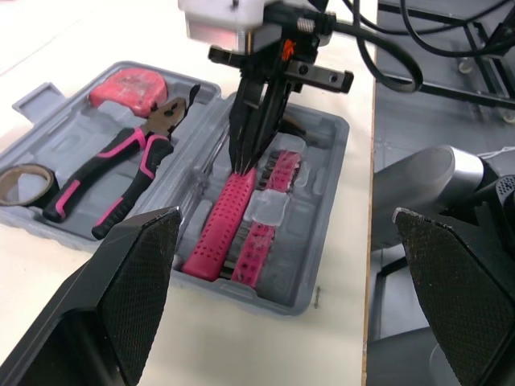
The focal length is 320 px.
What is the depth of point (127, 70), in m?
0.309
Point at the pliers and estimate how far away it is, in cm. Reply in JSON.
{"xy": [149, 174], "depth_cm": 23.9}
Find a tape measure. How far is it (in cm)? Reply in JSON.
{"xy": [129, 89], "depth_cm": 29.4}
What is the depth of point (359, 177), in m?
0.280
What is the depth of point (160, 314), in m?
0.084
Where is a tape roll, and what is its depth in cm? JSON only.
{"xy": [20, 181], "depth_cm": 22.6}
